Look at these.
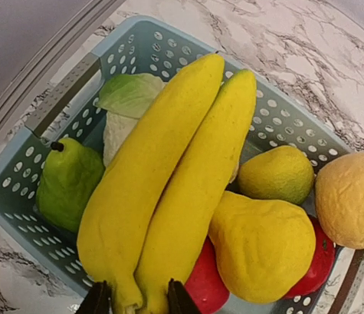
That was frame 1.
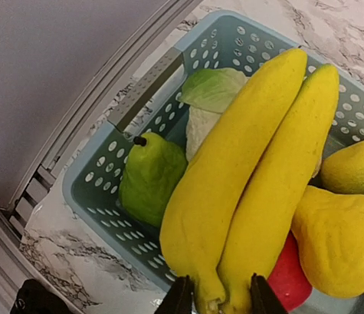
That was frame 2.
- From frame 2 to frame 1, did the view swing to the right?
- Yes.
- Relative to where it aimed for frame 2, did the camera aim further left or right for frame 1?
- Right.
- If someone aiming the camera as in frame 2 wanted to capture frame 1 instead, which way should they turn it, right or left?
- Right.
